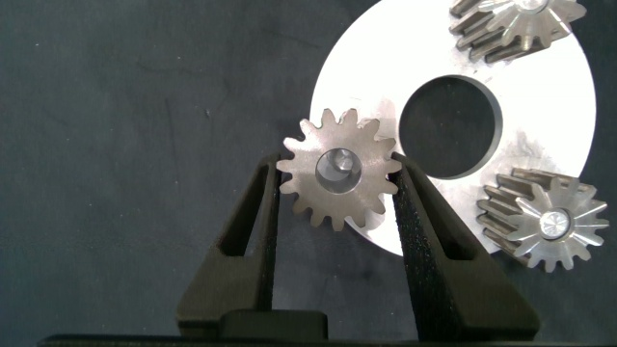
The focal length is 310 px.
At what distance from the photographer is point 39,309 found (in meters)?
0.181

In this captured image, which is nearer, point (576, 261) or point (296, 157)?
point (296, 157)

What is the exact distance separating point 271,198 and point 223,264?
0.027 meters

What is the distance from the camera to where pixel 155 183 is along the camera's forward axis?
0.168 meters

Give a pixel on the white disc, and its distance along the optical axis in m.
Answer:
(540,125), 0.152 m

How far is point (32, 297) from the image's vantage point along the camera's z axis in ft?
0.592

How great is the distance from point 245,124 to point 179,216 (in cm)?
6.2

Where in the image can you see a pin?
[336, 166]

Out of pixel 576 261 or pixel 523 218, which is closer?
pixel 523 218

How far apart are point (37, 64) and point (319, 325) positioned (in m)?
0.193

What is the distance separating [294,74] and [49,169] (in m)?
0.142

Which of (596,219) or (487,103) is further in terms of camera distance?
(487,103)

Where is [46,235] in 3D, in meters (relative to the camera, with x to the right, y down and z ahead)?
(-0.147, 0.035, 0.174)

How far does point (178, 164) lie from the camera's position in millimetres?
166

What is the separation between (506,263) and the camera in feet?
0.564

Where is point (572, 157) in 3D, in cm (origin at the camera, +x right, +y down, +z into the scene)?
(13.1, -0.8, 15.4)

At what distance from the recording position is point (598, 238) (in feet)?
0.431

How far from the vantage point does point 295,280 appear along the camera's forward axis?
17.5cm

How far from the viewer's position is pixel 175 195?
16.8cm
